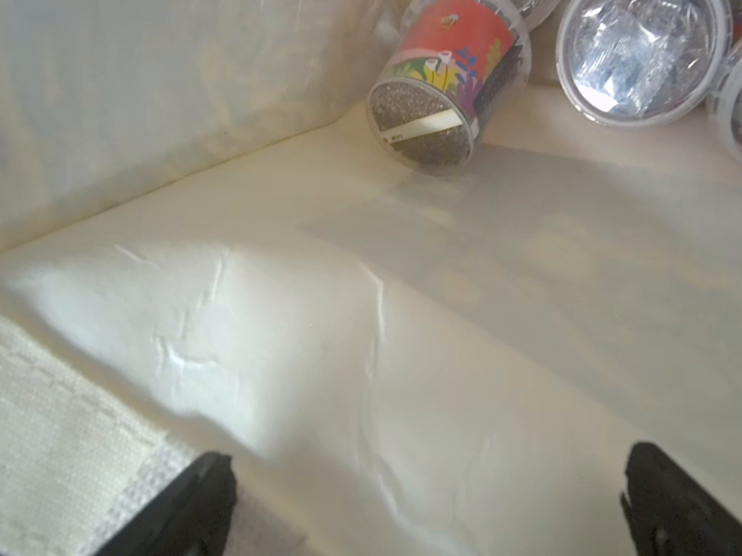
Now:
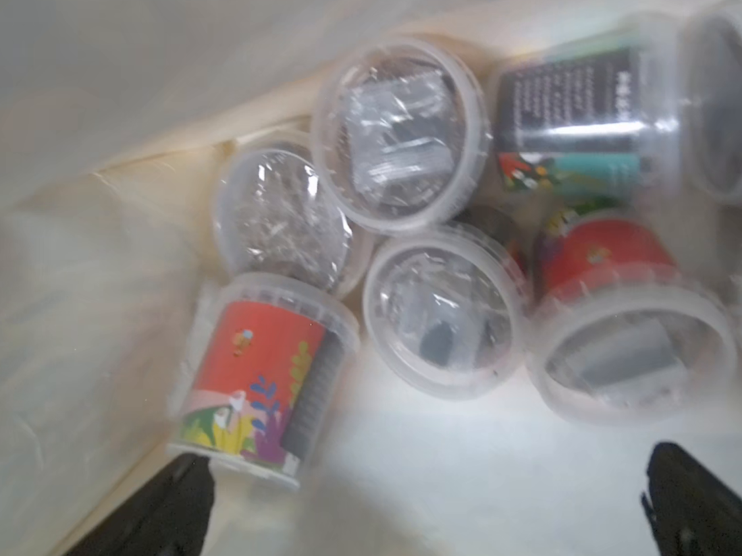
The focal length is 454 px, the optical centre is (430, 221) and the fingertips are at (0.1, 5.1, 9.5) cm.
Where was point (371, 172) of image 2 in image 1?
out of view
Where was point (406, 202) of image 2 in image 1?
out of view
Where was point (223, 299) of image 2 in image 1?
out of view
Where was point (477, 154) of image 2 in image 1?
out of view
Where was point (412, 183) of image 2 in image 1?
out of view
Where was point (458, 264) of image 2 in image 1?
out of view
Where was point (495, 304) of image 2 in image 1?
[693, 42]
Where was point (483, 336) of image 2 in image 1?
[671, 73]
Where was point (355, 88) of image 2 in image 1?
out of view
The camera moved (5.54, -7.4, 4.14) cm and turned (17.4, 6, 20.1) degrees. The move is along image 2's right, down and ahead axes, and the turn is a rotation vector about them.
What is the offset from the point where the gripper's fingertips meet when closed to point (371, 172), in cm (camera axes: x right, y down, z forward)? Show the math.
Same point in image 1: out of view, so can't triangulate
Estimated depth ≈ 19.0 cm
Right of the camera ≈ -2.5 cm
Down from the camera ≈ -1.9 cm
From the fingertips = (right, down, depth) − fingertips = (-2.5, -1.9, 19.0) − (0.1, 5.1, 9.5) = (-2.6, -7.0, 9.5) cm
Between the fingers? no
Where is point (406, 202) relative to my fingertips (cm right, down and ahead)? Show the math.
Same point in image 1: out of view, so can't triangulate
Estimated depth ≈ 18.8 cm
Right of the camera = (x − centre x) × depth ÷ focal length = (406 − 430) × 18.8 ÷ 454 = -1.0 cm
Down from the camera = (y − centre y) × depth ÷ focal length = (202 − 221) × 18.8 ÷ 454 = -0.8 cm
From the fingertips = (right, down, depth) − fingertips = (-1.0, -0.8, 18.8) − (0.1, 5.1, 9.5) = (-1.1, -5.9, 9.3) cm
Between the fingers? no
